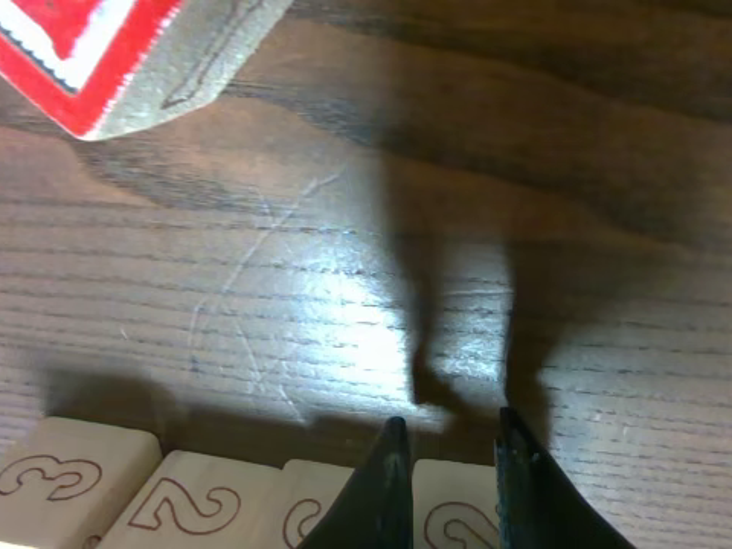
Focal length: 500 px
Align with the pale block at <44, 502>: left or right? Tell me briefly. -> Left, as far as I can tell.
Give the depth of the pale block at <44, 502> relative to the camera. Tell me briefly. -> Roughly 9.8 cm.
